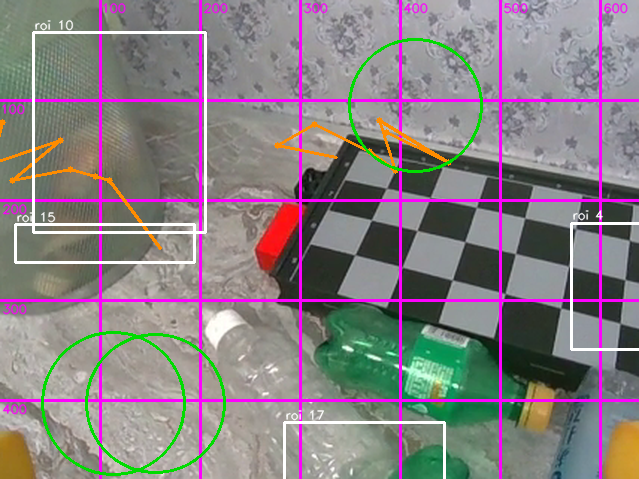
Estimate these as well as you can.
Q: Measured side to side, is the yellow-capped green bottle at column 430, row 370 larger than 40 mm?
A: yes
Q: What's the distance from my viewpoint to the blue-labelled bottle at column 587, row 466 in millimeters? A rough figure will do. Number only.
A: 332
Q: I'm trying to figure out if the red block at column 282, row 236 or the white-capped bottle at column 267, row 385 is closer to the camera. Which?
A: white-capped bottle
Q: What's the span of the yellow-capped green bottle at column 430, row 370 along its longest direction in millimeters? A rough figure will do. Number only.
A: 154
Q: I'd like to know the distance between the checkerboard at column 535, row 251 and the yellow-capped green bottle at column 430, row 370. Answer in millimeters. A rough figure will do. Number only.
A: 144
